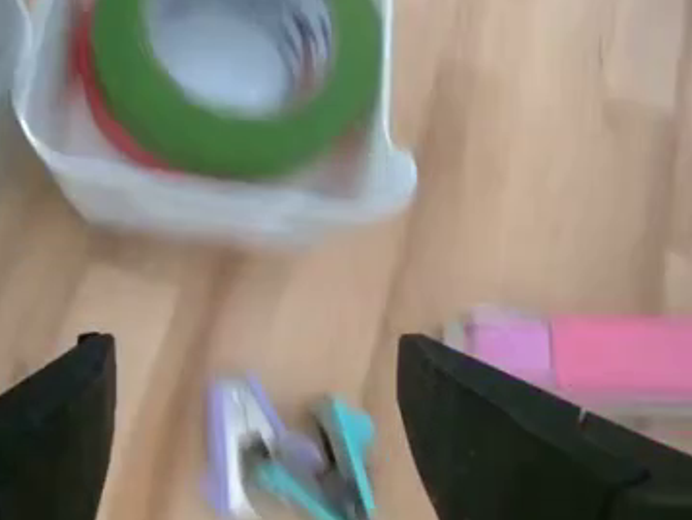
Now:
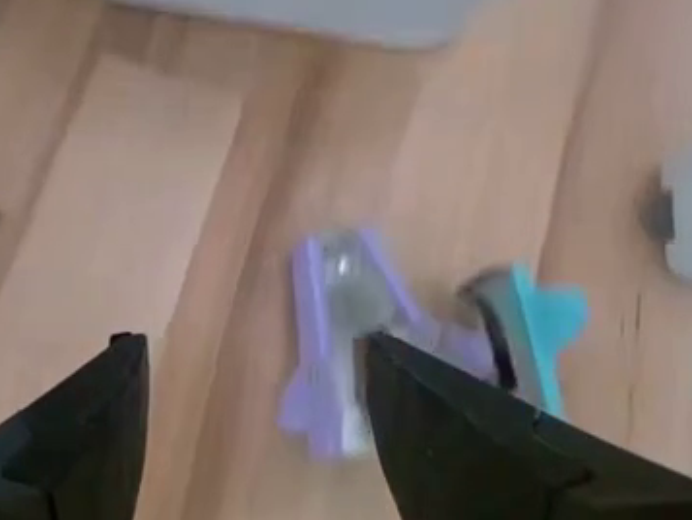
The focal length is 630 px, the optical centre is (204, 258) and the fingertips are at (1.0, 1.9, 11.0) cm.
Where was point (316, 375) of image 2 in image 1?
[218, 469]
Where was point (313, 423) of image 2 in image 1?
[216, 499]
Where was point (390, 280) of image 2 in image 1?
[265, 407]
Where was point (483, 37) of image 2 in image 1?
[330, 245]
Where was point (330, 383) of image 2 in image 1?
[225, 475]
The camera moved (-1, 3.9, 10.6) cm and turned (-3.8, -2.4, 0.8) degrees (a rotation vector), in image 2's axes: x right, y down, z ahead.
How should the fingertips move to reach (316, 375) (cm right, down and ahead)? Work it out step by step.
Same point in image 1: (218, 469)
Lens distortion: small
Without the rotation = (218, 469) rotated by (3.8, 2.4, -0.8) degrees = (247, 423)
Parallax in x = 247 - 316 = -69 px
Pixels from centre = 247 - 204 = 43 px
Depth = (focal length * move right - pixels from centre * move ahead) / parallax = (630 * (-1) - 43 * 10.6) / (-69) = (-630 - 455.8) / (-69) = -1085.8 / (-69) = 15.7 cm
Right of the camera = (x - centre x) * depth / focal length = (316 - 204) * 15.7 / 630 = 2.8 cm
Down from the camera = (y - centre y) * depth / focal length = (375 - 258) * 15.7 / 630 = 2.9 cm
From the fingertips = (right, down, depth) - fingertips = (2.8, 2.9, 15.7) - (1.0, 1.9, 11.0) = (1.8, 1.0, 4.7) cm
If I closed now, would that point be between the fingertips? no
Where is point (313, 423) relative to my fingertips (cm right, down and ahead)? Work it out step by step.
Same point in image 1: (216, 499)
Lens distortion: small
Without the rotation = (216, 499) rotated by (3.8, 2.4, -0.8) degrees = (245, 452)
Parallax in x = 245 - 313 = -68 px
Pixels from centre = 245 - 204 = 41 px
Depth = (focal length * move right - pixels from centre * move ahead) / parallax = (630 * (-1) - 41 * 10.6) / (-68) = (-630 - 434.6) / (-68) = -1064.6 / (-68) = 15.7 cm
Right of the camera = (x - centre x) * depth / focal length = (313 - 204) * 15.7 / 630 = 2.7 cm
Down from the camera = (y - centre y) * depth / focal length = (423 - 258) * 15.7 / 630 = 4.1 cm
From the fingertips = (right, down, depth) - fingertips = (2.7, 4.1, 15.7) - (1.0, 1.9, 11.0) = (1.7, 2.2, 4.7) cm
If I closed now, would that point be between the fingertips? no
